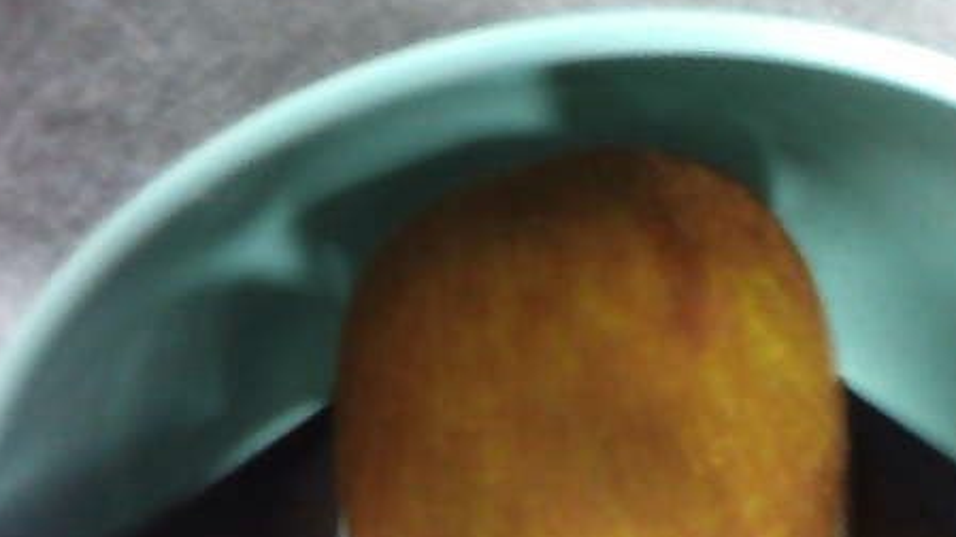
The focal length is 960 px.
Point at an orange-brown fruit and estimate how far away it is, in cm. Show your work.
Pixel: (590, 399)
Edge pixels: (337, 418), (842, 418)
Size in pixels = 842 - 337 = 505 px
Physical size ≈ 5.2 cm
Depth = focal length × physical size / size in pixels = 960 × 5.2 / 505 = 9.9 cm
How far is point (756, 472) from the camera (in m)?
0.092
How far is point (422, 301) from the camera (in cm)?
9.5
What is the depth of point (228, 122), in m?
0.128
